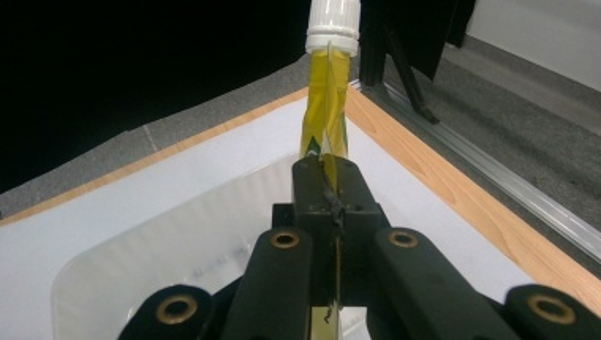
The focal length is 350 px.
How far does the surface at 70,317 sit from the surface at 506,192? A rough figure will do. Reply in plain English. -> Best guess: 51 inches.
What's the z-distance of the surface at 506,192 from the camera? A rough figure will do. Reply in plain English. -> Its depth is about 47 inches.
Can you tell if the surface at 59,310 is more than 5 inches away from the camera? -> yes
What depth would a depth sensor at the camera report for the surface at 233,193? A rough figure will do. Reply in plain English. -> About 12 inches from the camera.
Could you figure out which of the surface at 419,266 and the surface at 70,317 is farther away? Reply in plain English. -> It's the surface at 70,317.
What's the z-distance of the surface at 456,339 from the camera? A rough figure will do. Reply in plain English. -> I'd say 2 inches.
